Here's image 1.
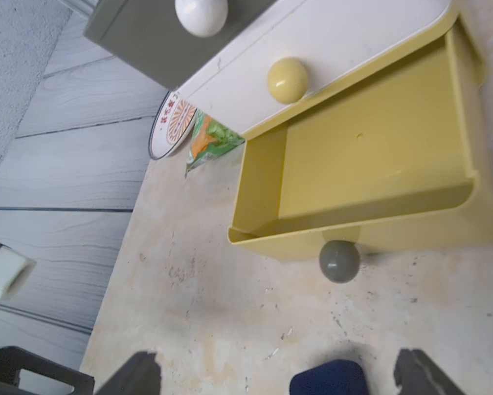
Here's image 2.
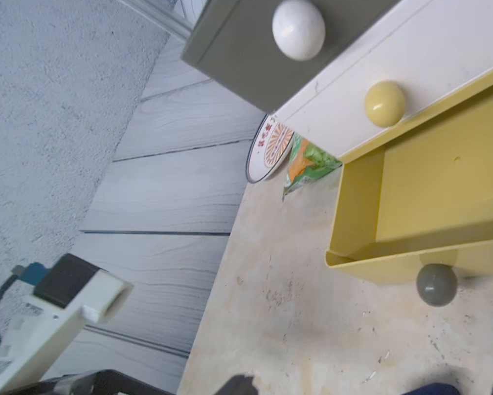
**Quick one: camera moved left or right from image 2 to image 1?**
Right.

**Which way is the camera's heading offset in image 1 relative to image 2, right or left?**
Right.

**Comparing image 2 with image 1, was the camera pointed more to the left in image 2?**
Yes.

